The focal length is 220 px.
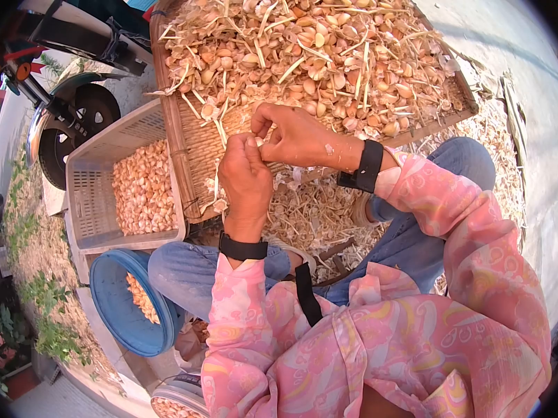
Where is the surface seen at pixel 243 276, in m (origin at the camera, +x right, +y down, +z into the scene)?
(-0.044, 0.084, 0.258)

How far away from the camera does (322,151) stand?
22.7 cm

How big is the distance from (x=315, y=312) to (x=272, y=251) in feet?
0.868

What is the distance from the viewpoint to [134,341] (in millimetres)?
474

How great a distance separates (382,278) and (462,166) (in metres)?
0.220

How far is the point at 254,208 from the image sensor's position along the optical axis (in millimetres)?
255

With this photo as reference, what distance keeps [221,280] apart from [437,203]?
11.10 inches

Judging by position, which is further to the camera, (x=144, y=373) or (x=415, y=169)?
(x=144, y=373)

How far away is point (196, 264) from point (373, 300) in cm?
32.8

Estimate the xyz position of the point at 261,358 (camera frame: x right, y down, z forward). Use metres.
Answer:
(-0.023, 0.208, 0.244)

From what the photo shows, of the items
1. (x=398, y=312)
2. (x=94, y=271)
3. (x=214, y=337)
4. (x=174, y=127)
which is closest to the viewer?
(x=398, y=312)

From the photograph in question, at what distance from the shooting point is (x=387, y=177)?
21.4 centimetres

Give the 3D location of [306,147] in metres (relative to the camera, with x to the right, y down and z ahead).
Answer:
(0.030, -0.068, 0.228)

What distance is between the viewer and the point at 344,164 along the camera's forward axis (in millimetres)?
226

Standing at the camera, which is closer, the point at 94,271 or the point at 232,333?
the point at 232,333

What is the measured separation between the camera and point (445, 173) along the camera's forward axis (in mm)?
191

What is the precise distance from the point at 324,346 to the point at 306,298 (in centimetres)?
14.4

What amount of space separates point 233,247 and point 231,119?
0.265 metres

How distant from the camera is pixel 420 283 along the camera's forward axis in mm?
287

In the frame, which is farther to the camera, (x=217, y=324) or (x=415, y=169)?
(x=217, y=324)

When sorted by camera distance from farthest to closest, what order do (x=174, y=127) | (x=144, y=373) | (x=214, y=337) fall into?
1. (x=144, y=373)
2. (x=174, y=127)
3. (x=214, y=337)

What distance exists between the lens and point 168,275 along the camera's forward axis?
36.4 centimetres

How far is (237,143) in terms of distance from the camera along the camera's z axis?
0.249 meters
